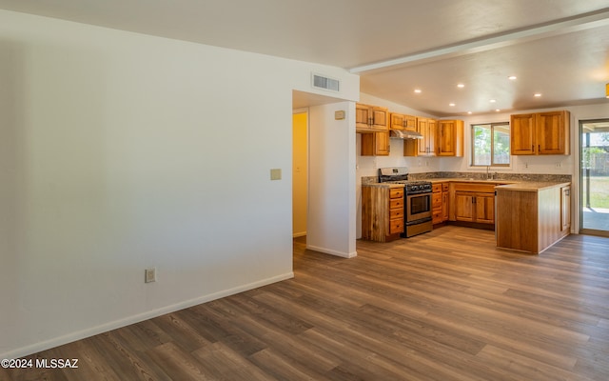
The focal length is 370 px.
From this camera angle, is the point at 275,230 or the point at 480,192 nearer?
the point at 275,230

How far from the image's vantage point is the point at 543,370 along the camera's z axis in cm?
232

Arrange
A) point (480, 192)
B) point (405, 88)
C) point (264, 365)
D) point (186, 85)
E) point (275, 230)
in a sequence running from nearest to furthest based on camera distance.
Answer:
1. point (264, 365)
2. point (186, 85)
3. point (275, 230)
4. point (405, 88)
5. point (480, 192)

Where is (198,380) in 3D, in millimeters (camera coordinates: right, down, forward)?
(-651, 1164, 2266)

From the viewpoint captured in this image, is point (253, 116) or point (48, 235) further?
point (253, 116)

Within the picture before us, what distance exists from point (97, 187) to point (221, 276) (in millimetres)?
1424

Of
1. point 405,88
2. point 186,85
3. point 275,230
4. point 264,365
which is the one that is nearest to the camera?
point 264,365

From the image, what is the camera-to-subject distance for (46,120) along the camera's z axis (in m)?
2.66

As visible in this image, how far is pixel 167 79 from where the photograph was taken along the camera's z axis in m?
3.26

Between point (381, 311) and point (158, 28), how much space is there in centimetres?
306

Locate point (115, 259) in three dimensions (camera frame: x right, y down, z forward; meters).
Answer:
(-1.54, 0.56, 3.00)

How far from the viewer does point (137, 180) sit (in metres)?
3.09

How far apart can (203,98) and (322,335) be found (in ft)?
7.71

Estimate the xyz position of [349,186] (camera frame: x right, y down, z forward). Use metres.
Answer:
(0.62, -0.06, 5.07)

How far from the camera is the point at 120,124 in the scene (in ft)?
9.82

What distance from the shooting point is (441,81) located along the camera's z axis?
5.28 metres

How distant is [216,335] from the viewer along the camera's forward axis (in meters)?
2.86

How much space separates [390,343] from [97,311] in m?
2.28

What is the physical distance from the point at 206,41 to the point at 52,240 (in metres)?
2.10

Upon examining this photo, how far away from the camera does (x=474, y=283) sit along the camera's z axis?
4039 mm

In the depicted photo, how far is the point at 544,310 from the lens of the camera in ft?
10.7

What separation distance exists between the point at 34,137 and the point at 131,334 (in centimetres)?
163

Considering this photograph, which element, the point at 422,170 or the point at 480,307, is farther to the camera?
the point at 422,170
